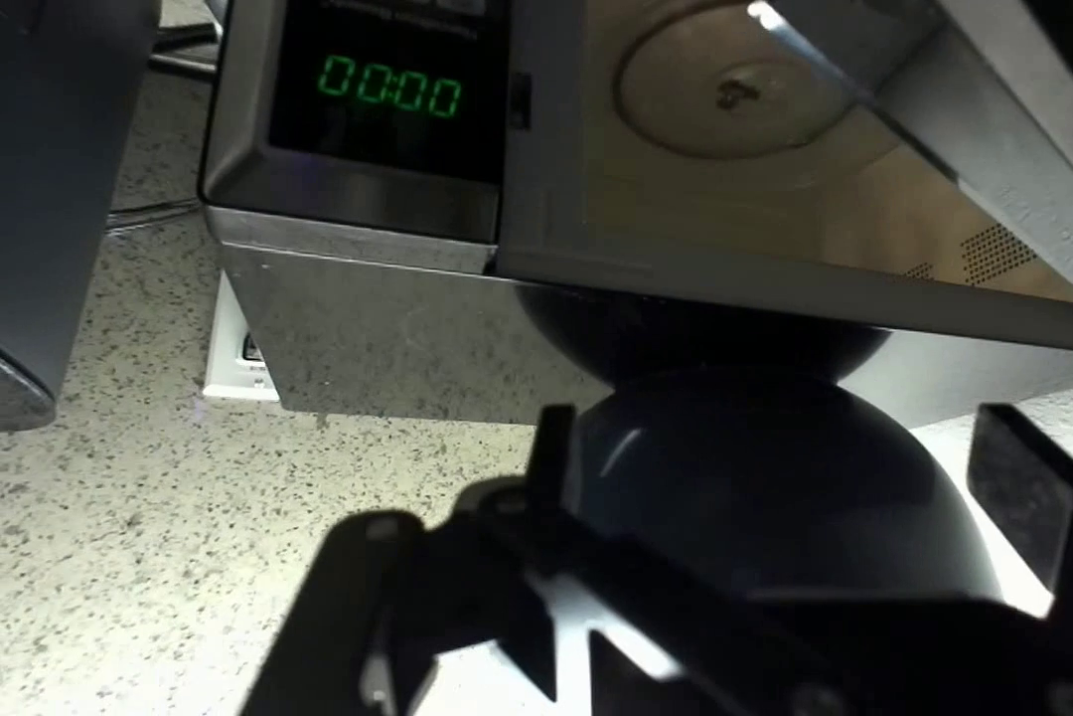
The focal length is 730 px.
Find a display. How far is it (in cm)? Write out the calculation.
Location: (390, 90)
Endpoints: (276, 77), (506, 93)
Size in the image = sqrt((506 - 276)^2 + (93 - 77)^2) = 231 px
Physical size ≈ 7.3 cm
Depth = focal length * physical size / size in the image = 730 * 7.3 / 231 = 23.1 cm
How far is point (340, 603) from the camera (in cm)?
9.2
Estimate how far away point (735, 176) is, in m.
0.638
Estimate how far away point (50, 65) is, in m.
0.355
